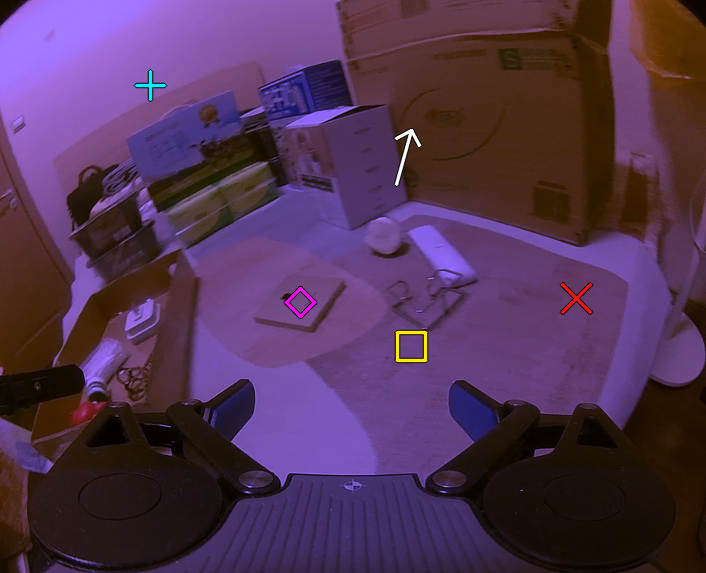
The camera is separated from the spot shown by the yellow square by 310 mm.
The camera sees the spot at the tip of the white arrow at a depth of 463 mm.
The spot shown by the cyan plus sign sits 1252 mm from the camera.
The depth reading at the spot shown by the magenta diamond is 390 mm.
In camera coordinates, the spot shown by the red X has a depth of 293 mm.
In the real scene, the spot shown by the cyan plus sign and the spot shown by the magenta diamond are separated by 1805 mm, point to point.
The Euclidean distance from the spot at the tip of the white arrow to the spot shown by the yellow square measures 353 mm.
